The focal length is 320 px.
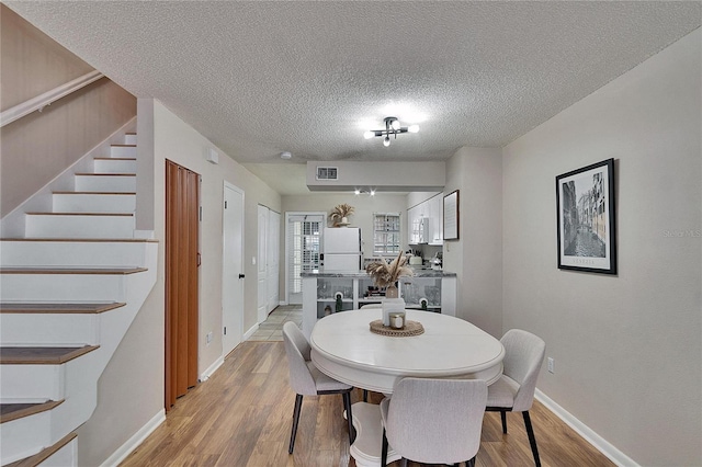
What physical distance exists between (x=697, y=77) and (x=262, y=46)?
222 cm

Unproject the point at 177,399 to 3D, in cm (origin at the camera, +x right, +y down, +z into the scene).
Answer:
(-152, 145, 282)

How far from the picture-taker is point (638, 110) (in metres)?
1.93

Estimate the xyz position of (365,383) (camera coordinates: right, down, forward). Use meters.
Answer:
(0.08, 0.78, 1.67)

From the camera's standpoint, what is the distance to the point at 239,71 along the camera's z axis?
1994 millimetres

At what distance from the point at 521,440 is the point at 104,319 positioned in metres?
2.80

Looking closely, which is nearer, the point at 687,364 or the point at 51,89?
the point at 687,364

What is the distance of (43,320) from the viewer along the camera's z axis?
1710 millimetres

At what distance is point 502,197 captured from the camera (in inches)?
140

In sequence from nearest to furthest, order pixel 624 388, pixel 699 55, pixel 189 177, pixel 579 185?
pixel 699 55 < pixel 624 388 < pixel 579 185 < pixel 189 177

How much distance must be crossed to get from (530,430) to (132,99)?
4422 millimetres

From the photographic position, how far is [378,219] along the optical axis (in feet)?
23.2

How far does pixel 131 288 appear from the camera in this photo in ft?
6.69

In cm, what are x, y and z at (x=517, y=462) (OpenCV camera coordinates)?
(105, 144, 203)

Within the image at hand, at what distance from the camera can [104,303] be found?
6.37ft

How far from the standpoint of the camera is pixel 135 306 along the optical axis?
6.91 ft

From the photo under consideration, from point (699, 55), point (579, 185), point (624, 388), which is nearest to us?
point (699, 55)

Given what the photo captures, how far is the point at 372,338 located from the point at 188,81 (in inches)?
81.5

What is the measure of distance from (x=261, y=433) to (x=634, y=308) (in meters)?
2.60

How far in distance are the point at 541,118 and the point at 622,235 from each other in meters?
1.22

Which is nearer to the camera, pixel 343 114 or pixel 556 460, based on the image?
pixel 556 460

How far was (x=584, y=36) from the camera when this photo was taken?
164 centimetres

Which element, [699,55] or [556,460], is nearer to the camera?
[699,55]
